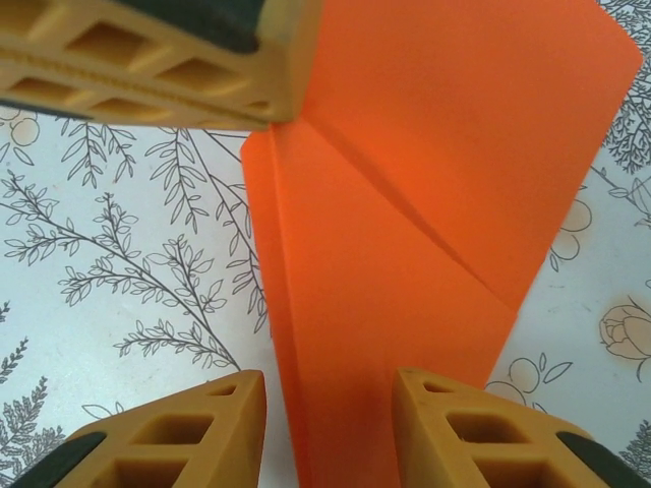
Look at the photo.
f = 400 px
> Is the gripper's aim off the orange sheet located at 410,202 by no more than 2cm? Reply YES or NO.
NO
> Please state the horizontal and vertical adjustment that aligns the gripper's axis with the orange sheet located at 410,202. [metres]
right: 0.024; up: 0.030
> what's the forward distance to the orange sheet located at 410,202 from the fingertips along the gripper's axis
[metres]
0.042
